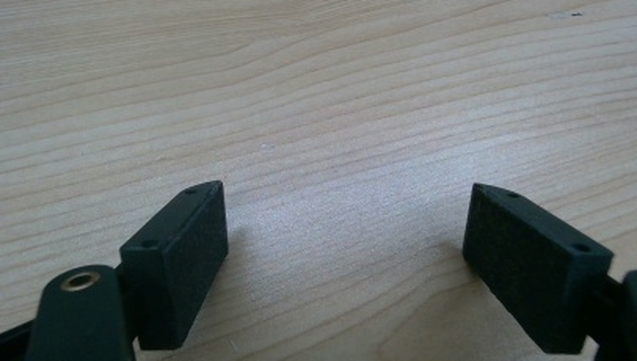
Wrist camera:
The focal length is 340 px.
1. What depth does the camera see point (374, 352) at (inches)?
5.3 inches
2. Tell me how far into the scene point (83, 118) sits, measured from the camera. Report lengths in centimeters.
16.2 centimeters
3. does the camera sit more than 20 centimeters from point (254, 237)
no
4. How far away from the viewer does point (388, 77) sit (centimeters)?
19.5 centimeters
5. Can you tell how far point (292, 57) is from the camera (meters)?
0.194 meters
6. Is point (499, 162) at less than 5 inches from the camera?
no
